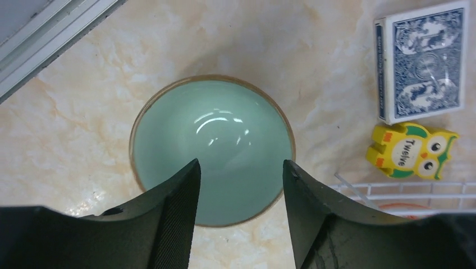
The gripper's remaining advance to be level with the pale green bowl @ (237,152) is 1.5 inches.
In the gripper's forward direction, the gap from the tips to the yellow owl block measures 2.0 inches.
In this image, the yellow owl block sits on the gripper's right.
